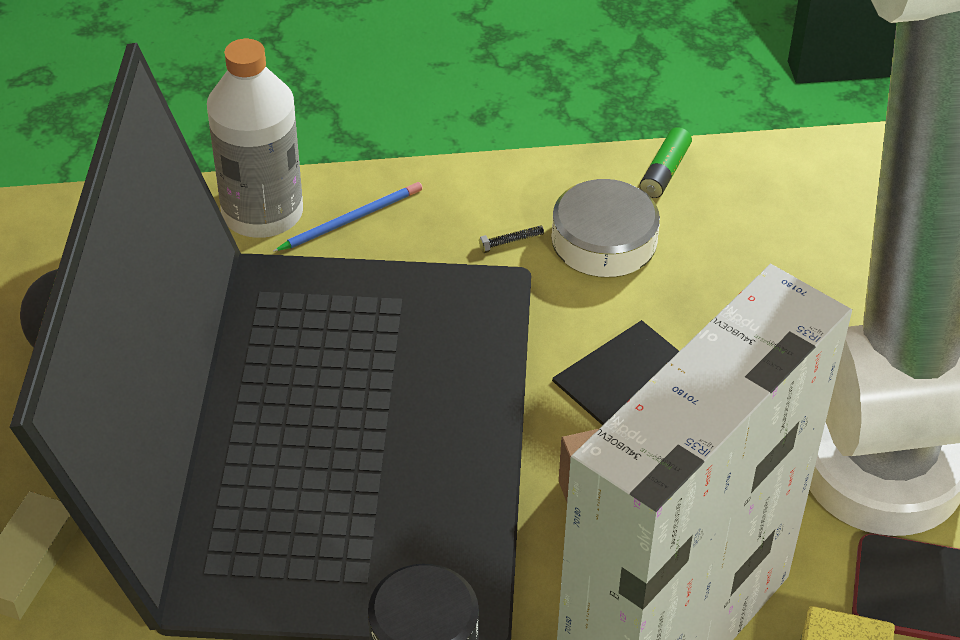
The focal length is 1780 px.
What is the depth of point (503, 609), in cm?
118.9
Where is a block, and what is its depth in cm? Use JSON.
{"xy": [31, 550], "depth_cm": 120.5}
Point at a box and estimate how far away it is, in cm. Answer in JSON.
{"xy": [704, 474], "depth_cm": 95.8}
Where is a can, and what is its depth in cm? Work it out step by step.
Pixel: (605, 228)
Opposite edges: (552, 228), (658, 228)
Size in pixels = 658 - 552 = 106 px
Physical size ≈ 8.3 cm
Distance from the camera = focal length * physical size / size in pixels = 1780 * 8.3 / 106 = 139.4 cm
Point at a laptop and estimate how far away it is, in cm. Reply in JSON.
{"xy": [268, 405], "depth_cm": 130.6}
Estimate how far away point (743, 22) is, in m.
2.680
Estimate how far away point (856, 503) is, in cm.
122.9
